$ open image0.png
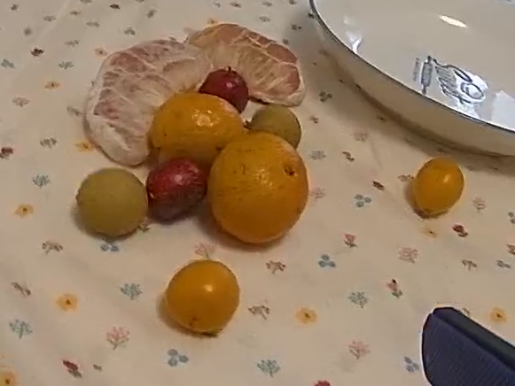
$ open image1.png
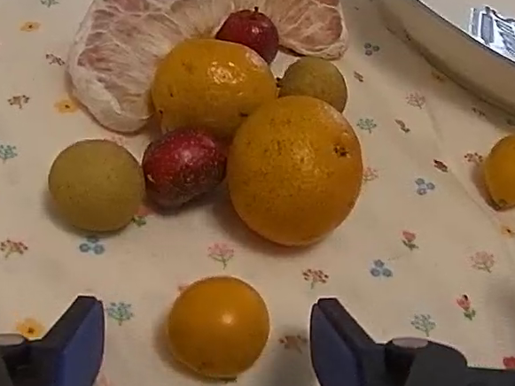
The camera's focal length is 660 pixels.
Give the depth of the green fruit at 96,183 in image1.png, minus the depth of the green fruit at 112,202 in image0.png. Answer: -7.0 centimeters
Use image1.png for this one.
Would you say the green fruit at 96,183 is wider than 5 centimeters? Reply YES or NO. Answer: NO
